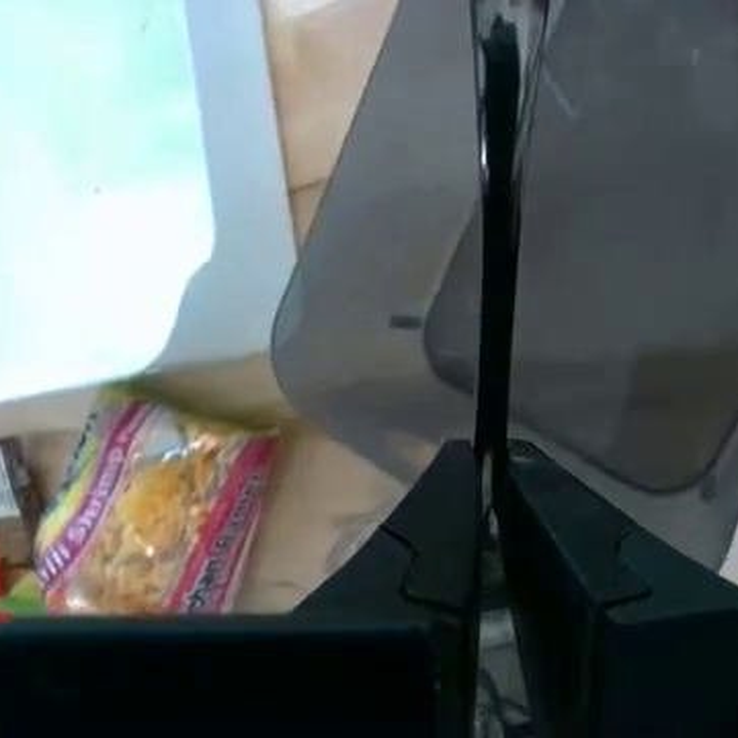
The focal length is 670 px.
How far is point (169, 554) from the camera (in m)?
0.270
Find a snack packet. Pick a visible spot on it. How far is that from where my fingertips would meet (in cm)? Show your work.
Where the fingertips would meet: at (502, 478), depth ≈ 10.9 cm
Snack packet: at (150, 519), depth ≈ 27.0 cm
Ahead = object depth − fingertip depth = 27.0 − 10.9 = 16.1 cm
Right of the fingertips ≈ -12.7 cm
Down from the fingertips ≈ 4.5 cm
Total distance = √(ahead² + right² + down²) = √(16.1² + (-12.7)² + 4.5²) = 21.0 cm
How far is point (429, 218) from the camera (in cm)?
26.7
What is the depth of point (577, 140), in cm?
24.3
